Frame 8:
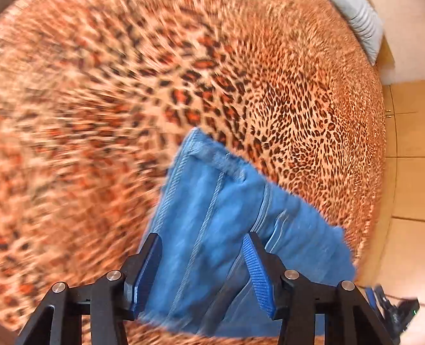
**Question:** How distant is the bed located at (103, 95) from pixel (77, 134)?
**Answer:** approximately 0.05 metres

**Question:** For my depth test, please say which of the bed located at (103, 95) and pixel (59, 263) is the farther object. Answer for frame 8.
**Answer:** the bed located at (103, 95)

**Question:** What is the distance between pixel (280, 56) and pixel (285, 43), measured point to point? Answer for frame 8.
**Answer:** approximately 0.07 metres

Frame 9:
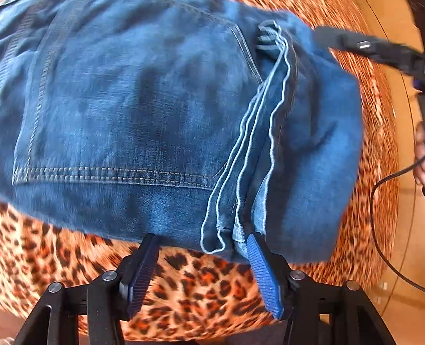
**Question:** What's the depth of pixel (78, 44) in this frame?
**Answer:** approximately 0.11 metres

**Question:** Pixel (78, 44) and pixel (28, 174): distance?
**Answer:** approximately 0.11 metres

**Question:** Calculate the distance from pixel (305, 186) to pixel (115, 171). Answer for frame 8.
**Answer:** approximately 0.30 metres

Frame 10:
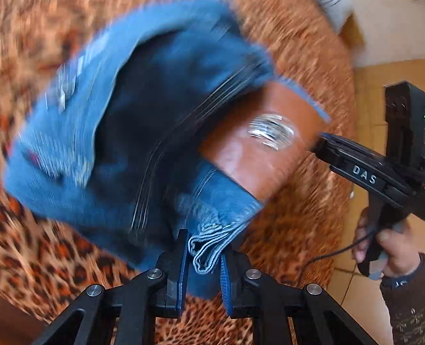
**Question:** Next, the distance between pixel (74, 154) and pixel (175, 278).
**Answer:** approximately 0.07 metres

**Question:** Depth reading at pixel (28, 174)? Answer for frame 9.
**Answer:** approximately 0.09 metres

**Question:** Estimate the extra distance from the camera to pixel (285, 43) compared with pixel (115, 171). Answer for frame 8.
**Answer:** approximately 0.18 metres

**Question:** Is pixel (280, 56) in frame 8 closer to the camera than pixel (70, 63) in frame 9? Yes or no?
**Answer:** no

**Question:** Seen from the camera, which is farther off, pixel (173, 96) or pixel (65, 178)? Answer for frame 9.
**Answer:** pixel (173, 96)

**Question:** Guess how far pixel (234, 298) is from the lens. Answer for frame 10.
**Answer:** approximately 0.06 metres

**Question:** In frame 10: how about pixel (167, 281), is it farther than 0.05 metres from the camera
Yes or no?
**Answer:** yes

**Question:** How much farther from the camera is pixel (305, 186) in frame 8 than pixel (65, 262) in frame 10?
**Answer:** 0.19 metres

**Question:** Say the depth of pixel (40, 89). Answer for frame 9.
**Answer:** approximately 0.10 metres

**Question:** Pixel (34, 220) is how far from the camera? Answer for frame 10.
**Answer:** approximately 0.12 metres

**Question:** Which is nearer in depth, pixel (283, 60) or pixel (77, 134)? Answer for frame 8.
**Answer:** pixel (77, 134)

